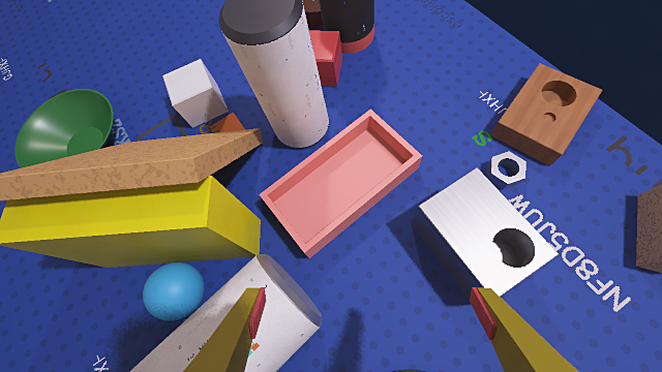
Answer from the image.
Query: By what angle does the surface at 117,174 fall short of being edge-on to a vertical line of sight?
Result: 51 degrees
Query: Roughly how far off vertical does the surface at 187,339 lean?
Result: 64 degrees
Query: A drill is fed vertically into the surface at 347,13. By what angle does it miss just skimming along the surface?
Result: 0 degrees
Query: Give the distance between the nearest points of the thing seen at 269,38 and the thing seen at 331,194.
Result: 1.7 centimeters
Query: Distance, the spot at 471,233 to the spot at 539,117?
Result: 13.0 centimeters
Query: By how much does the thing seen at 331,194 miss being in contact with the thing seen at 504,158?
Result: 5.6 centimeters
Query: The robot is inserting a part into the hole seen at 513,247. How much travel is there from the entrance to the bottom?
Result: 2.8 centimeters
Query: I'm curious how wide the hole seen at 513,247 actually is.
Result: 2.6 centimeters
